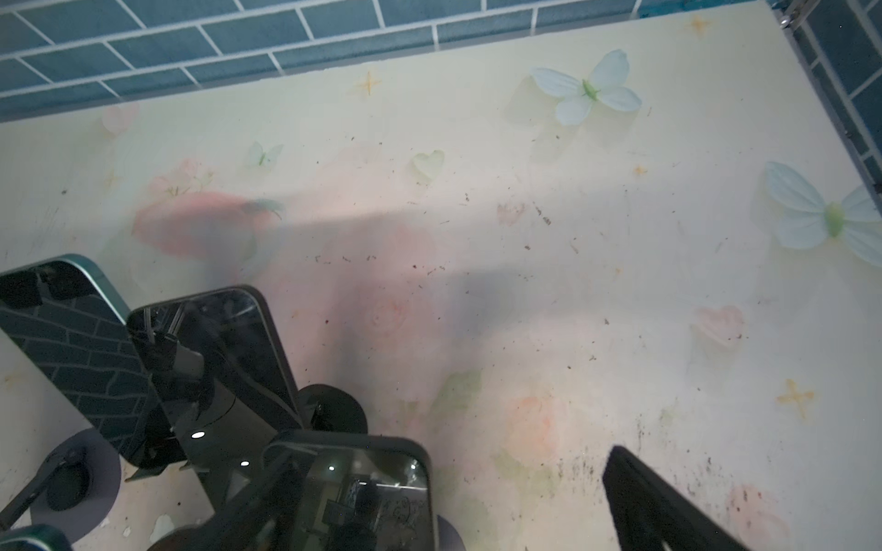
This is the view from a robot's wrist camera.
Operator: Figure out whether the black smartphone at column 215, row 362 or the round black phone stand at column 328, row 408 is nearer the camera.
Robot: black smartphone
